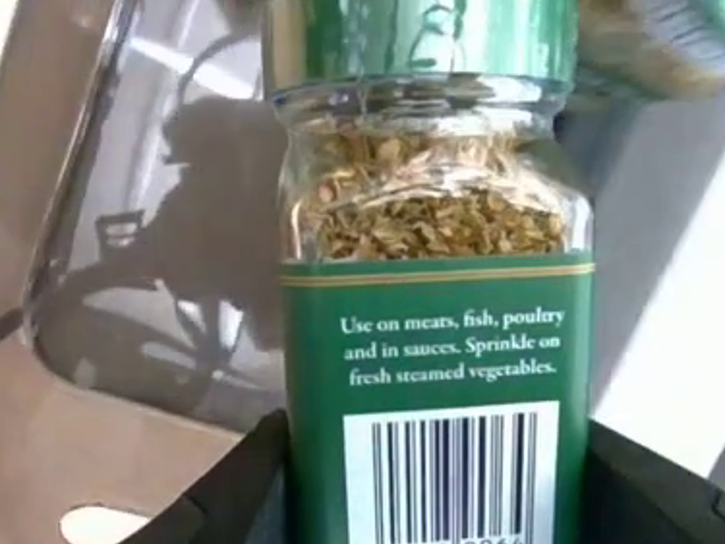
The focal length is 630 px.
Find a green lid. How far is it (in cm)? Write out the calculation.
Location: (352, 30)
Edges: (265, 37), (574, 32)
Size in the image = sqrt((574 - 265)^2 + (37 - 32)^2) = 309 px
Real size: about 4.0 cm
Depth = focal length * real size / size in the image = 630 * 4.0 / 309 = 8.2 cm
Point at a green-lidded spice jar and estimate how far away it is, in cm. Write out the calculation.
Location: (437, 268)
Edges: (287, 337), (590, 317)
Size in the image = sqrt((590 - 287)^2 + (337 - 317)^2) = 304 px
Real size: about 4.0 cm
Depth = focal length * real size / size in the image = 630 * 4.0 / 304 = 8.3 cm
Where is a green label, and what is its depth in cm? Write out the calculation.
Location: (437, 347)
Edges: (294, 475), (582, 464)
Size in the image = sqrt((582 - 294)^2 + (475 - 464)^2) = 288 px
Real size: about 4.0 cm
Depth = focal length * real size / size in the image = 630 * 4.0 / 288 = 8.8 cm
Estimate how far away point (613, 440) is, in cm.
9.0
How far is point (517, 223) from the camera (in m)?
0.079
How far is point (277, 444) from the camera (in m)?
0.090
